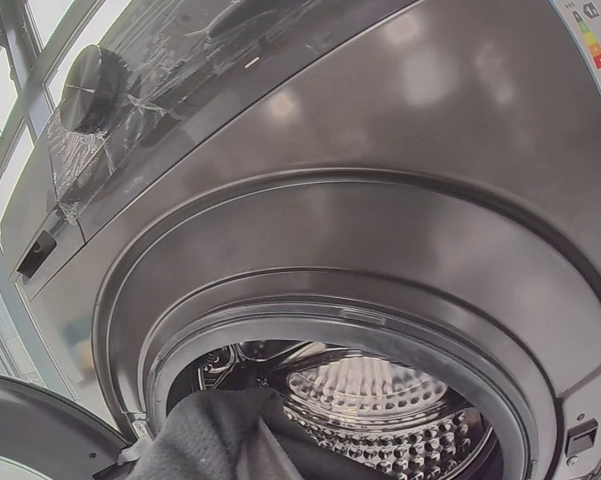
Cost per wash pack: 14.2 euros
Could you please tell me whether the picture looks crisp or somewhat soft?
Somewhat soft and slightly hazy

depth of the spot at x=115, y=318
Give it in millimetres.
204 mm

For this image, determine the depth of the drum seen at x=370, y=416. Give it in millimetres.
474 mm

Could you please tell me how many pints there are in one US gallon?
8 pints

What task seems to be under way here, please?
Loading or unloading laundry

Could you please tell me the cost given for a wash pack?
14.2 euros

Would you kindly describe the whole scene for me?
A dark grey front-loading washing machine is seen at a tilt, with its round door open and a shiny perforated metal drum inside. Dark fabric hangs at the opening, and clear plastic film is still on the control panel around the knob. Window frames and bright light are visible at the left edge.

